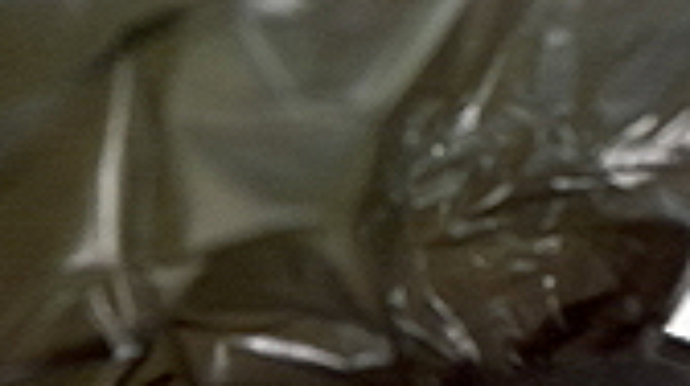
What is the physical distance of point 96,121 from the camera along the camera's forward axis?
0.095 m

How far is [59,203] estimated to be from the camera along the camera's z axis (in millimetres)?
94

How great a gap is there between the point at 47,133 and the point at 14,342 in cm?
5.3

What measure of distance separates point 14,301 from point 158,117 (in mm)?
58

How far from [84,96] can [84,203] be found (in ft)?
0.089

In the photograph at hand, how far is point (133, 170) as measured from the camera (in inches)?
3.87

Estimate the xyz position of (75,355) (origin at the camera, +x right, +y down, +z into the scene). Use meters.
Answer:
(-0.070, 0.042, 0.096)

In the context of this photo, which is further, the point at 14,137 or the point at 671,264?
the point at 671,264

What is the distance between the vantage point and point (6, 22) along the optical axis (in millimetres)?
88

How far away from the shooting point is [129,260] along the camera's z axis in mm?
100

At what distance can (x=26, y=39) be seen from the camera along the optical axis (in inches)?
3.56

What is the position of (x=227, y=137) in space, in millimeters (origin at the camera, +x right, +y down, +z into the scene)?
(-33, -16, 105)

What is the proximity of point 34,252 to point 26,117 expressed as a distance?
0.034 meters

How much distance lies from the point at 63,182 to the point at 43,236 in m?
0.015

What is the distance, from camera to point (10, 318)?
0.092 m

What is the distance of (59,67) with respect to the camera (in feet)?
0.305

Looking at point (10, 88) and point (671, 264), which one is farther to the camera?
point (671, 264)

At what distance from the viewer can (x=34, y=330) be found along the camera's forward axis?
9.4 centimetres

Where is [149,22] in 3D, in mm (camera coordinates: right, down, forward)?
(-51, -45, 97)

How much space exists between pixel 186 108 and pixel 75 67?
27 millimetres

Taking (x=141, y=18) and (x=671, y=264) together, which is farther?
(x=671, y=264)
